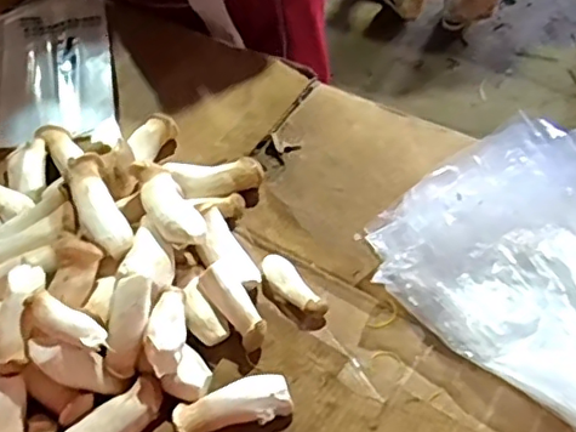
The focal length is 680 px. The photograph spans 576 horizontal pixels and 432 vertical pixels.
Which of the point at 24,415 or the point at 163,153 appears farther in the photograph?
the point at 163,153

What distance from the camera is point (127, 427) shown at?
57.5cm

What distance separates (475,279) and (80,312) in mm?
360

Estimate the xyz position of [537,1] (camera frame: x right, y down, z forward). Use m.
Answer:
(0.838, -0.719, 2.283)

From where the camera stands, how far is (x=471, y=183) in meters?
0.658

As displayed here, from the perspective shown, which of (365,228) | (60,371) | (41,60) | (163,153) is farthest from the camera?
(41,60)

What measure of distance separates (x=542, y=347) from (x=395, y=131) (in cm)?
31.2

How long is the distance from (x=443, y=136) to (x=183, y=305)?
1.192 ft

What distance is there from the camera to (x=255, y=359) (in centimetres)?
63.9

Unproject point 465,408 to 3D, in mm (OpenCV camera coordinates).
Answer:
(153, 166, 596)

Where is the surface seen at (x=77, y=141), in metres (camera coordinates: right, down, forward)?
(-0.251, -0.089, 0.803)

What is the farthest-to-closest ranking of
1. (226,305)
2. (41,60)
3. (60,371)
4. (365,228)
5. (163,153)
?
(41,60)
(163,153)
(365,228)
(226,305)
(60,371)

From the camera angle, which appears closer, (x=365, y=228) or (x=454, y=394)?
(x=454, y=394)

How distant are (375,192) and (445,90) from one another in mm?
1380

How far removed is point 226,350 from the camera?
63.5cm

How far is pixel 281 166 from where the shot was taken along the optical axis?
768 millimetres

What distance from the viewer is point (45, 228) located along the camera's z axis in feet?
2.167

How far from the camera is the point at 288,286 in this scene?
0.665 meters

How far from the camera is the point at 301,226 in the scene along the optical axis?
28.49 inches

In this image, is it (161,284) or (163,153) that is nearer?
(161,284)

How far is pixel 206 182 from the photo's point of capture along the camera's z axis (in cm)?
73.7

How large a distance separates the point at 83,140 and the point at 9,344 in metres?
0.302

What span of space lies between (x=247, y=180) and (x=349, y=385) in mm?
246
